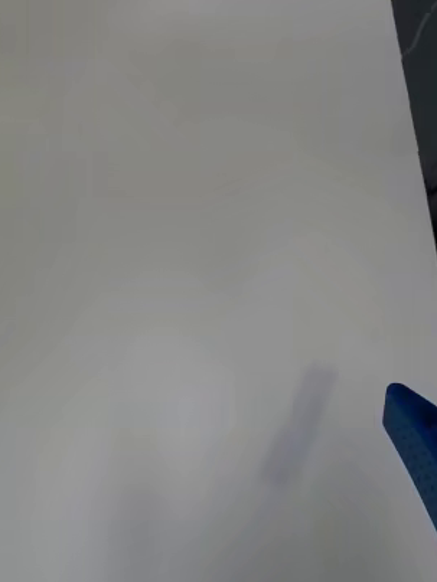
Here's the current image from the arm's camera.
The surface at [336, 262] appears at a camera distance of 41.8 centimetres.
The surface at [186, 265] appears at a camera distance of 41.6 centimetres.
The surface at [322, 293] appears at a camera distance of 41.0 centimetres.
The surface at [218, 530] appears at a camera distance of 36.1 centimetres.
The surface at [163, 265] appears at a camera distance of 41.6 centimetres.
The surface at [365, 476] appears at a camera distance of 37.2 centimetres.
